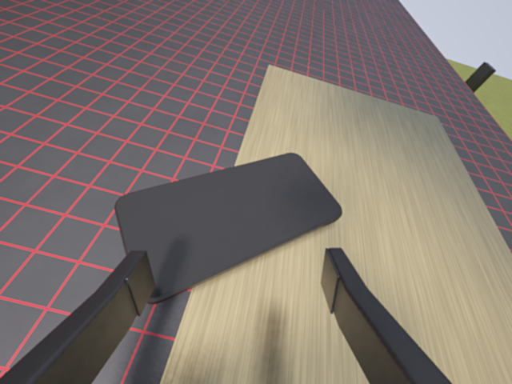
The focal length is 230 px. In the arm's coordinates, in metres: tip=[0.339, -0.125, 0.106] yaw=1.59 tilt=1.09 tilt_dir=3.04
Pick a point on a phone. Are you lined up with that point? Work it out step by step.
Phone: at (222, 219)
Going straight down, the gripper lands at: (227, 289)
Gap right in the image ~ -0.007 m
Gap up in the image ~ 0.042 m
Image right, in the arm's axes = (cos(yaw), sin(yaw)) = (cos(1.59), sin(1.59)) = (-0.019, 1.000)
Image up, in the arm's axes = (-sin(yaw), cos(yaw)) = (-1.000, -0.019)
Move = gap right * image right + gap up * image up = -0.007 * (-0.019, 1.000) + 0.042 * (-1.000, -0.019) = (-0.042, -0.008) m
New position = tip + move = (0.339, -0.125) + (-0.042, -0.008) = (0.297, -0.133) m
Length of the move = sqrt((-0.042)**2 + (-0.008)**2) = 0.043 m
Lined up (within 0.02 m)? 0.043 >= 0.02, so no
